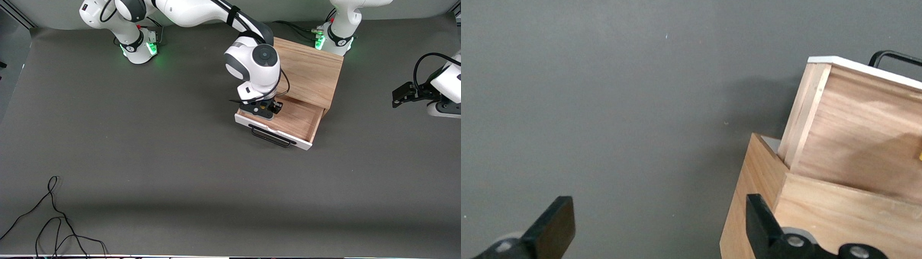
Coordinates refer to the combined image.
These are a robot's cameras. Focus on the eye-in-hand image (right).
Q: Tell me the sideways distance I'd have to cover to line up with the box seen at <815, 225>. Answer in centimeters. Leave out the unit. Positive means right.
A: 19.1
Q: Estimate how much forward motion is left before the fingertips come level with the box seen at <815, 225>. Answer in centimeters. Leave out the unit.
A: 21.9
